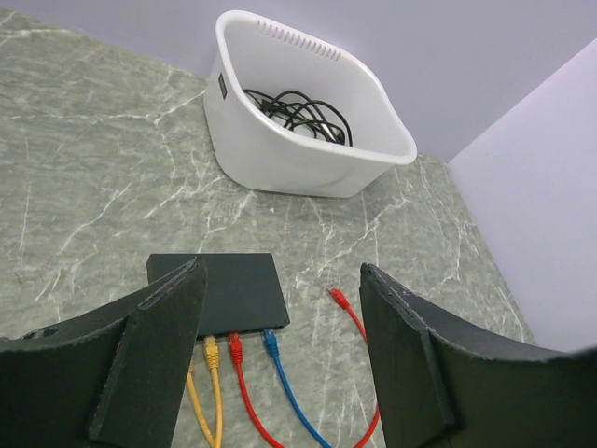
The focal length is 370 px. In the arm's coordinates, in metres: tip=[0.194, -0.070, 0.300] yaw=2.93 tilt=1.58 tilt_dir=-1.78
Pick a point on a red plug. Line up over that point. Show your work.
Red plug: at (235, 344)
Where the gripper would land: (136, 414)
Gap right in the picture ≈ 0.082 m
Gap up in the picture ≈ 0.079 m
Picture right, in the arm's axes = (cos(yaw), sin(yaw)) = (cos(2.93), sin(2.93)) = (-0.978, 0.210)
Picture up, in the arm's axes = (-sin(yaw), cos(yaw)) = (-0.210, -0.978)
Move = gap right · picture right + gap up · picture up = 0.082 · (-0.978, 0.210) + 0.079 · (-0.210, -0.978) = (-0.097, -0.060) m
Target = tip + move = (0.194, -0.070) + (-0.097, -0.060) = (0.097, -0.130) m
Distance to move = √((-0.097)² + (-0.060)²) = 0.114 m
Lined up before moving (within 0.02 m)? 0.114 ≥ 0.02, so no
